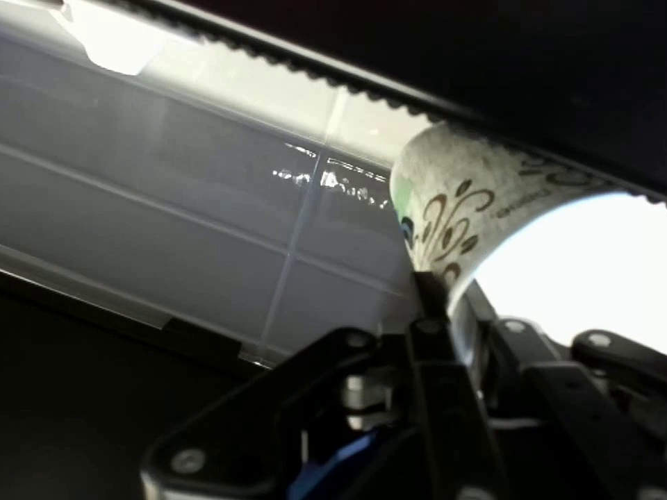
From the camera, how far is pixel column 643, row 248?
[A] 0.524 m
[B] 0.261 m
[B] 0.261 m
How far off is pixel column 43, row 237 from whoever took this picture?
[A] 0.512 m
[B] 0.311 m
[A] 0.512 m
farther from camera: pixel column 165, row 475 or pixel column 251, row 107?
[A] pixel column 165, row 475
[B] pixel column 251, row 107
[B] pixel column 251, row 107
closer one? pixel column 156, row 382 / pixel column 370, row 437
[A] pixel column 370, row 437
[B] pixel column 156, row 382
[A] pixel column 370, row 437
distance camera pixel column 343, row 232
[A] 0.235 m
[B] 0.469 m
[B] 0.469 m
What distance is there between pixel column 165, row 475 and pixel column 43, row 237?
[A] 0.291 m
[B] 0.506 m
[B] 0.506 m
